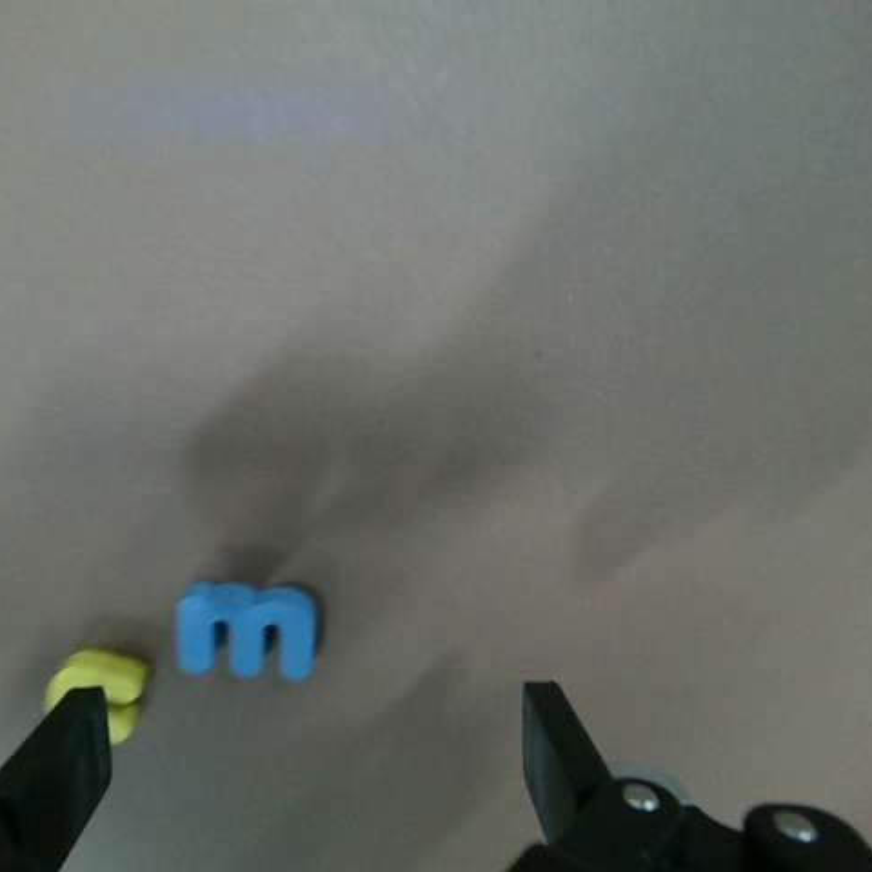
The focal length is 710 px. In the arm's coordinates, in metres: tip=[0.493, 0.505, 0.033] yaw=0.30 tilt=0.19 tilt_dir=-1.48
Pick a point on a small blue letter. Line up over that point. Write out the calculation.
Small blue letter: pixel (233, 607)
Going straight down, the gripper lands at: (328, 617)
Gap right in the picture ~ -0.025 m
Gap up in the picture ~ 0.008 m
Picture right, in the arm's axes = (cos(yaw), sin(yaw)) = (cos(0.30), sin(0.30)) = (0.955, 0.296)
Picture up, in the arm's axes = (-sin(yaw), cos(yaw)) = (-0.296, 0.955)
Move = gap right * picture right + gap up * picture up = -0.025 * (0.955, 0.296) + 0.008 * (-0.296, 0.955) = (-0.026, 0.000) m
Target = tip + move = (0.493, 0.505) + (-0.026, 0.000) = (0.467, 0.505) m
Length of the move = sqrt((-0.026)**2 + 0.000**2) = 0.026 m
Lined up to begin with (within 0.02 m)? 0.026 >= 0.02, so no
